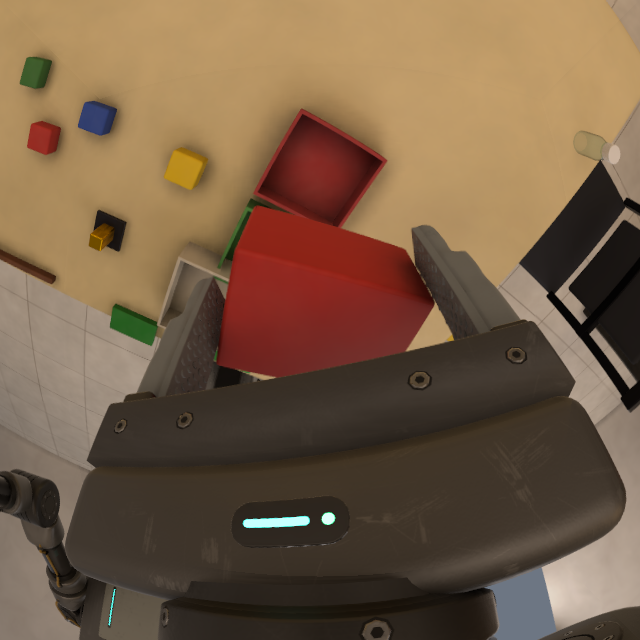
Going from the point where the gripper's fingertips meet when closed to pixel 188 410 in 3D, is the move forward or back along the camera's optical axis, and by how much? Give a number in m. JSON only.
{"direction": "back", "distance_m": 0.083}

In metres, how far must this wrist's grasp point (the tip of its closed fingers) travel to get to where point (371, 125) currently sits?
0.35

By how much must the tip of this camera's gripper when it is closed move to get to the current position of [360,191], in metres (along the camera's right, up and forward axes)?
(0.058, 0.150, 0.265)

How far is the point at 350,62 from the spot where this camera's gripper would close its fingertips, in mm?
362

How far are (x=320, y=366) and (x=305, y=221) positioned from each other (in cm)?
6.7

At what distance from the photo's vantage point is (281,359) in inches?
5.51

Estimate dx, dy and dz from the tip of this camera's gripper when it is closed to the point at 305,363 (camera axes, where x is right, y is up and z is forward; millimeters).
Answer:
(-4, -43, -9)

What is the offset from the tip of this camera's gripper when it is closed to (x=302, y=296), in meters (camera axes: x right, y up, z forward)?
(-0.004, -0.015, -0.031)

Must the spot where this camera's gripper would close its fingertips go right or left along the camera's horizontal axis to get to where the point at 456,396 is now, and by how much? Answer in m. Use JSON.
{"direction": "right", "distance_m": 0.027}

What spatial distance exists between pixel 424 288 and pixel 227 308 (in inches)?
3.15

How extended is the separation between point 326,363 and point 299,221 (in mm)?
65

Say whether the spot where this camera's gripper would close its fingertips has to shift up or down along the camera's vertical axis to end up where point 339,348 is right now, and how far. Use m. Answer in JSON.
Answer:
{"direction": "down", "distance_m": 0.036}

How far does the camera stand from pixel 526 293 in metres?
1.47

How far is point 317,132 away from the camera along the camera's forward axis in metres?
0.39

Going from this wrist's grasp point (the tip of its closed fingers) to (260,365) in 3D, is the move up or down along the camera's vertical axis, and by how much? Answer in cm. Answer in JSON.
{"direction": "down", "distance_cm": 4.4}

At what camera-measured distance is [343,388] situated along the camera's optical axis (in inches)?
2.47

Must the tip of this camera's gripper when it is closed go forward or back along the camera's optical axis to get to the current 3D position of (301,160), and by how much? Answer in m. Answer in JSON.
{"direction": "forward", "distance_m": 0.264}

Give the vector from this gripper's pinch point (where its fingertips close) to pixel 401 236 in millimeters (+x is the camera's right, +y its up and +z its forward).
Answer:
(132, 108, 344)

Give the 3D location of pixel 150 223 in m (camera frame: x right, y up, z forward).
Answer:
(-0.272, 0.155, 0.461)

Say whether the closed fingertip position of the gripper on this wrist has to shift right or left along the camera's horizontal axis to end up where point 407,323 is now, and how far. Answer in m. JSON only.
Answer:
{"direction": "right", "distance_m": 0.038}
